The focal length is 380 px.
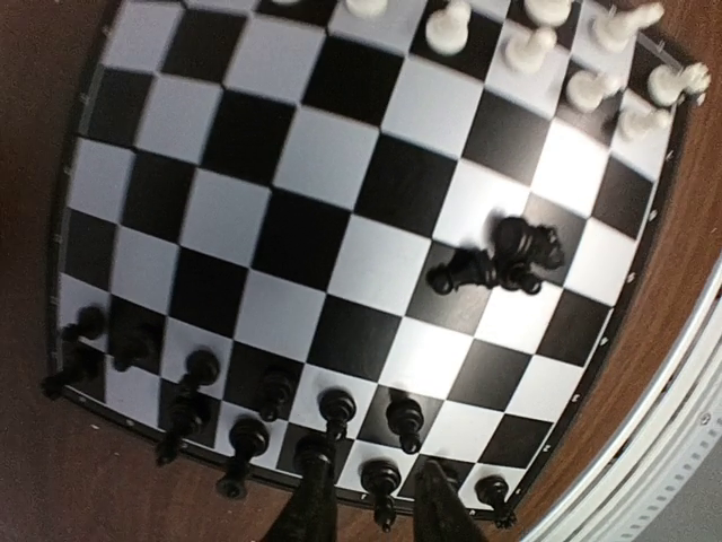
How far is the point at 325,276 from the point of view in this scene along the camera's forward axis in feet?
0.47

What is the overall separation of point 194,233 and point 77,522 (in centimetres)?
28.5

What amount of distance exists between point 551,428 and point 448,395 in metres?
0.06

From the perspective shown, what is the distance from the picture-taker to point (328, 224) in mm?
139

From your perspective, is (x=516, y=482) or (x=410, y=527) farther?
(x=410, y=527)

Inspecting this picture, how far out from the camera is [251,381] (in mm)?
155

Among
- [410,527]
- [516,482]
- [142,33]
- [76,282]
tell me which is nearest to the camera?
[142,33]

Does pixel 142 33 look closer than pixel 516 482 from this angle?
Yes

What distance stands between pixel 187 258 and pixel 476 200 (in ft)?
0.38

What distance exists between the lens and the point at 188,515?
0.20 m

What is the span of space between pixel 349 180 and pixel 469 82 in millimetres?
60

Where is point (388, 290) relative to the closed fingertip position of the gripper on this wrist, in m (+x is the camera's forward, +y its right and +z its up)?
(0.054, 0.006, 0.050)

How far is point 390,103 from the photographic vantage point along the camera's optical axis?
129 millimetres

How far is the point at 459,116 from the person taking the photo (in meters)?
0.13

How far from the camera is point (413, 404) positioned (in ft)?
0.52

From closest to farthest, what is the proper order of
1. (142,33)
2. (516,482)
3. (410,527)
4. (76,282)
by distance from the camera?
(142,33)
(76,282)
(516,482)
(410,527)

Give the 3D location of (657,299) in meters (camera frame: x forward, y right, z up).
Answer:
(0.172, 0.160, -0.010)

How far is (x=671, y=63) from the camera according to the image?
12.4 centimetres

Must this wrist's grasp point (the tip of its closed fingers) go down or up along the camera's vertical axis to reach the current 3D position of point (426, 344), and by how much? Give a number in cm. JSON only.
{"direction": "up", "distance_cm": 2.7}

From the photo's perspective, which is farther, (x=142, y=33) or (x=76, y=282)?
(x=76, y=282)

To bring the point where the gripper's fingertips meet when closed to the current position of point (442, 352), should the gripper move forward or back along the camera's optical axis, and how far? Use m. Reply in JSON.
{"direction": "forward", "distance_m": 0.061}

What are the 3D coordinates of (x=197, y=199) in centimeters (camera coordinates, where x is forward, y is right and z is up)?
(13.5, -6.7, 3.2)

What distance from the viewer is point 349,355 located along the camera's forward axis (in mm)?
153

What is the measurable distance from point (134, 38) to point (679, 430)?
39.0 cm

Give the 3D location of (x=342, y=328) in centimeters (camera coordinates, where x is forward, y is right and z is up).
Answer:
(15.0, -1.1, -1.8)

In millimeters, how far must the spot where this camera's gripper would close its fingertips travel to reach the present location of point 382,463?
81

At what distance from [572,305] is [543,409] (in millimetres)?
53
